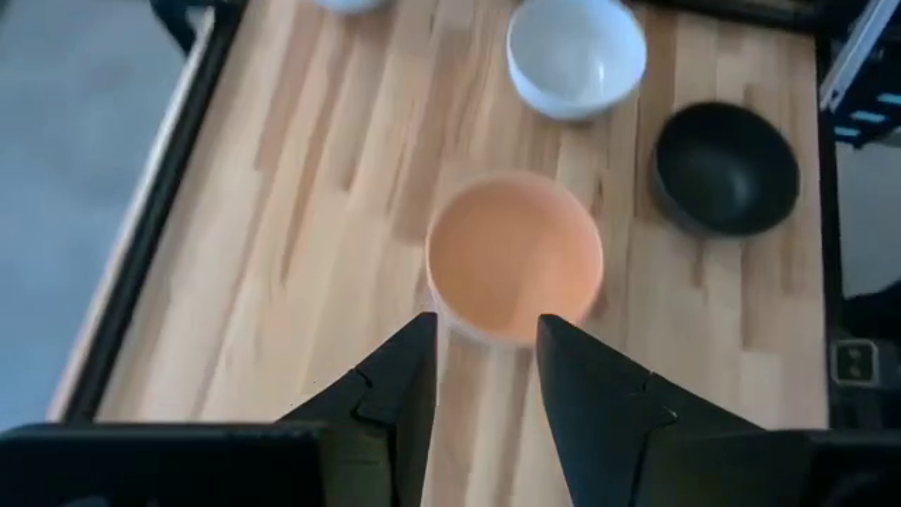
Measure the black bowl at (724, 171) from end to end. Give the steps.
Actual span: about 13.8 cm
Endpoints: (717, 234), (735, 106)
Apparent span = sqrt((735 - 717)^2 + (234 - 106)^2) = 129 px
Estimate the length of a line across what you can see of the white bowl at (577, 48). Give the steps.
Actual span: about 14.8 cm
Endpoints: (508, 59), (645, 59)
Apparent span = 645 - 508 = 137 px
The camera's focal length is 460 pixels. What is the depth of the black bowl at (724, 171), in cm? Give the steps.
Depth = focal length * actual span / apparent span = 460 * 13.8 / 129 = 49.2 cm
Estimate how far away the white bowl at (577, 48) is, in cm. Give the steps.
Depth = focal length * actual span / apparent span = 460 * 14.8 / 137 = 49.7 cm
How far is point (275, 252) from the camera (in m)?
0.487
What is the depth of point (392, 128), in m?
0.535
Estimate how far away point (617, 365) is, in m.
0.078
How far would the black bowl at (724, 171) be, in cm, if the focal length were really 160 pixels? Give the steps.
Depth = focal length * actual span / apparent span = 160 * 13.8 / 129 = 17.1 cm
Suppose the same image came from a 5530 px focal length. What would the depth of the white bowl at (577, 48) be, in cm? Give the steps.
Depth = focal length * actual span / apparent span = 5530 * 14.8 / 137 = 597.4 cm
